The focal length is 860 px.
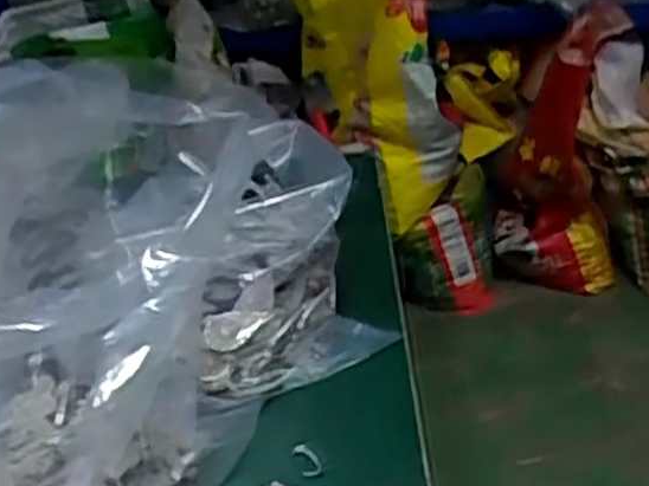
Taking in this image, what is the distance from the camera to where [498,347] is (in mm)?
1715

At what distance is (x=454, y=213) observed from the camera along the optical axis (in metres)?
1.824

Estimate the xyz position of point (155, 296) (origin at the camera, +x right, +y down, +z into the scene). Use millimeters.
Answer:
(-93, 29, 493)

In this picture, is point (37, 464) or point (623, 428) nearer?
point (37, 464)

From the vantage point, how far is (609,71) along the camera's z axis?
1715 millimetres

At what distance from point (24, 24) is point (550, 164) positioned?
108.1 cm

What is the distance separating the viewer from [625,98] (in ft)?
5.899

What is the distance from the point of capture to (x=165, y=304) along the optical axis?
1.636 feet

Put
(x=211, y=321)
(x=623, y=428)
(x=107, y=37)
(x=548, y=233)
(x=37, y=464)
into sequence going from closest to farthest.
(x=37, y=464), (x=211, y=321), (x=623, y=428), (x=107, y=37), (x=548, y=233)

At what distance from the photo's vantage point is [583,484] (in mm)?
1422

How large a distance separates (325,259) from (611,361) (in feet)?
3.716

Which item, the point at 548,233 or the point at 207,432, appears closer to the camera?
the point at 207,432

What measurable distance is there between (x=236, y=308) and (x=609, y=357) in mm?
1236

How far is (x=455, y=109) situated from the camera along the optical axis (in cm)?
181.9

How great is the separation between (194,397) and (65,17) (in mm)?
1355

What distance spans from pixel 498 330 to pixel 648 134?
516 millimetres

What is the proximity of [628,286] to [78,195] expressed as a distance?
1.431 m

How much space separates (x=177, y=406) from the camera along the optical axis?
0.590m

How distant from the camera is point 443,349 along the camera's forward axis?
1.720 m

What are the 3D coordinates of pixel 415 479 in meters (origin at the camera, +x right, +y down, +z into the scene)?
(0.058, 0.150, 0.548)

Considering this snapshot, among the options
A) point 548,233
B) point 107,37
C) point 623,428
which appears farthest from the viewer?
point 548,233

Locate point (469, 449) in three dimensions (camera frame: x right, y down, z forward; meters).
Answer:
(0.250, 0.357, 1.479)

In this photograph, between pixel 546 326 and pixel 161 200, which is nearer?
pixel 161 200
